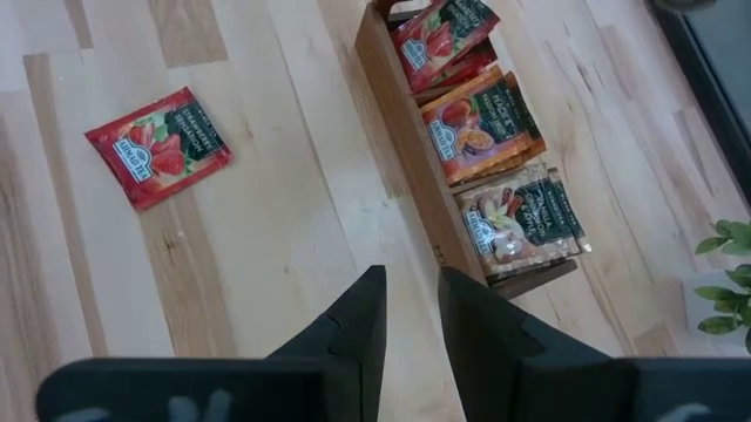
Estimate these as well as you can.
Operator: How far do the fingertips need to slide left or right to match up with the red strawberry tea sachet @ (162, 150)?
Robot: 6.4 inches to the left
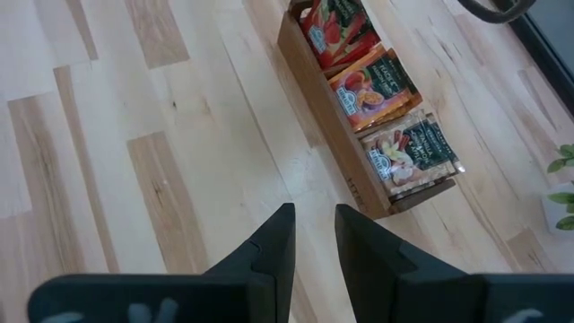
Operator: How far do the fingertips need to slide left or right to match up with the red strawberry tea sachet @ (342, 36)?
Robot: 1.8 inches to the right
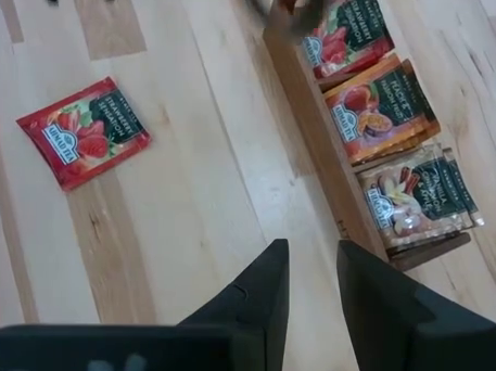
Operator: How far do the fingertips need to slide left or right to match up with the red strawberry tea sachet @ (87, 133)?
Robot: 6.3 inches to the left
